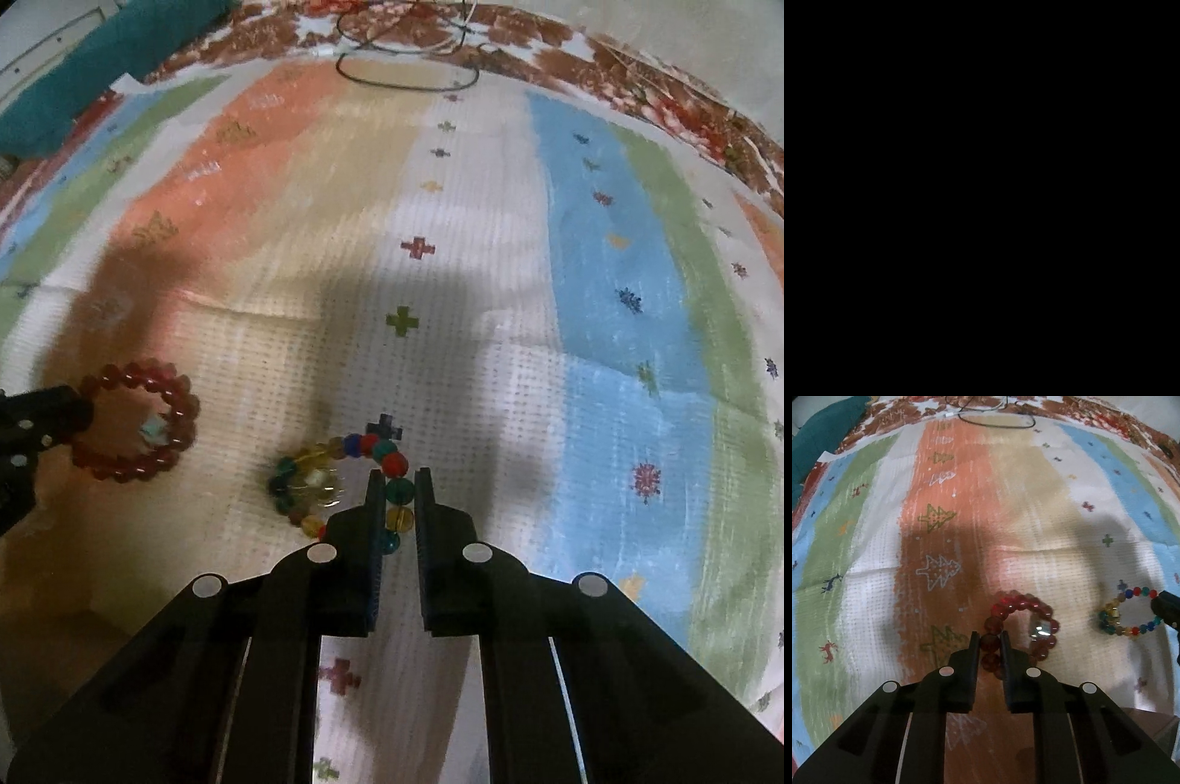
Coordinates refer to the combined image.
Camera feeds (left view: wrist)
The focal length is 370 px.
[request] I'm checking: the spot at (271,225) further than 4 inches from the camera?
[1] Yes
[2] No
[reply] 1
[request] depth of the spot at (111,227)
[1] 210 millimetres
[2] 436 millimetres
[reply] 1
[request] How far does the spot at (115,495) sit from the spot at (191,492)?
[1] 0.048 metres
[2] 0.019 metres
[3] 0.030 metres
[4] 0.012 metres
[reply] 1
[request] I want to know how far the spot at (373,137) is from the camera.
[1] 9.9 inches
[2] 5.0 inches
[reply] 1
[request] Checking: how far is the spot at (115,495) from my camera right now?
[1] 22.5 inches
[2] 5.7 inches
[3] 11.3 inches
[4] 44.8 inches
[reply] 2
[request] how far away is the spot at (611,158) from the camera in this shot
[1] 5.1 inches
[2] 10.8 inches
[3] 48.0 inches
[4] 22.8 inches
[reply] 2
